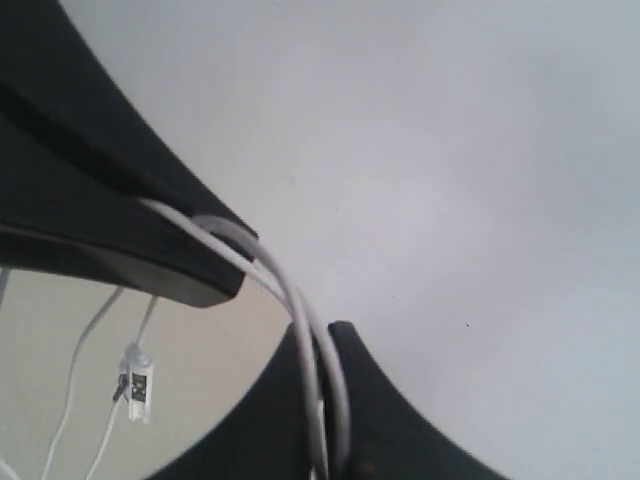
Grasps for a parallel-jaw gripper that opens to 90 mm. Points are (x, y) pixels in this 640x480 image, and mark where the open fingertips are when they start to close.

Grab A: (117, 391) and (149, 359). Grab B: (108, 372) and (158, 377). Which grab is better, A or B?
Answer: B

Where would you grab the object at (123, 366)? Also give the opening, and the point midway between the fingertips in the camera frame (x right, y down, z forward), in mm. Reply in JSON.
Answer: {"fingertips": [[103, 373], [161, 380]], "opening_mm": 48, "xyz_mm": [-159, 134, 427]}

